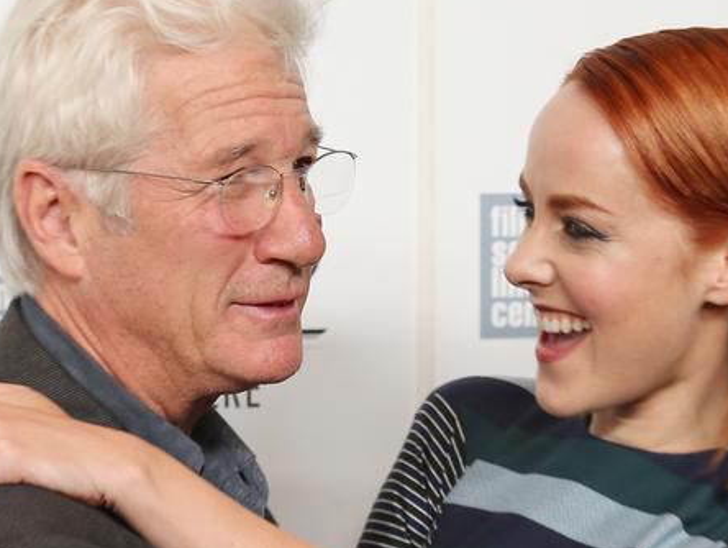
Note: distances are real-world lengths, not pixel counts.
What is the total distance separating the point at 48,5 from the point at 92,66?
0.07 m

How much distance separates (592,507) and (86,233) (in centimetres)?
52

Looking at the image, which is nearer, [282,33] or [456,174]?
[282,33]

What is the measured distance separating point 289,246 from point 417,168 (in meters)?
0.71

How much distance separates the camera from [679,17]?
6.69 feet

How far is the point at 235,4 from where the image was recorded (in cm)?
124

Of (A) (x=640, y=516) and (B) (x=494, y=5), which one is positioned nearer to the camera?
(A) (x=640, y=516)

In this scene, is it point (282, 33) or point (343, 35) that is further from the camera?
point (343, 35)

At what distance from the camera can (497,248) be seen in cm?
199

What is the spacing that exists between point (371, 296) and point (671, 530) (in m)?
0.74

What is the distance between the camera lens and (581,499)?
135cm

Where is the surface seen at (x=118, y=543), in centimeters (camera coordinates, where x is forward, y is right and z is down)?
(101, -17, 19)

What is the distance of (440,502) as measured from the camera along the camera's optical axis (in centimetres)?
145

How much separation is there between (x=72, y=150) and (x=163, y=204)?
9 centimetres

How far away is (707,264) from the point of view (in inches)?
51.1

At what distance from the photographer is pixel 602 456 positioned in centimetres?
137

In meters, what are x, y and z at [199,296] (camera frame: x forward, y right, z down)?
(1.25, -0.14, 0.02)

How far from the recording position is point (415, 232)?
77.3 inches

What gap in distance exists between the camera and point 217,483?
1332 millimetres

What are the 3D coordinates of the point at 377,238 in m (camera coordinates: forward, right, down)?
(1.95, 0.02, -0.05)

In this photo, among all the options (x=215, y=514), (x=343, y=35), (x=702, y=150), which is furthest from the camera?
(x=343, y=35)

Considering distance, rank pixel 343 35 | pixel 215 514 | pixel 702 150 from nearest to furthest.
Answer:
pixel 215 514 < pixel 702 150 < pixel 343 35

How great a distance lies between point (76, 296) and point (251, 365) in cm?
16
